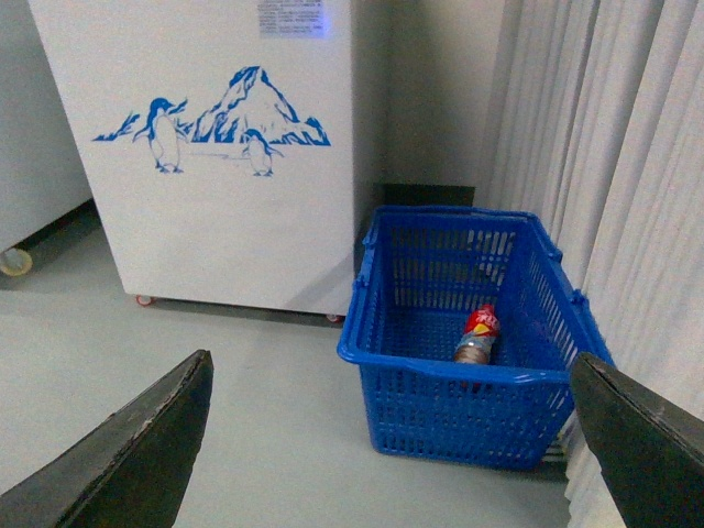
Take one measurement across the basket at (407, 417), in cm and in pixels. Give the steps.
Real size ≈ 32.2 cm
Edge pixels: (347, 319), (610, 353)
Size in pixels = √((610 − 347)² + (353 − 319)²) = 265 px
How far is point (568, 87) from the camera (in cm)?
63.6
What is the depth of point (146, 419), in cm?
7.5
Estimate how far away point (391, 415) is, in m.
0.626
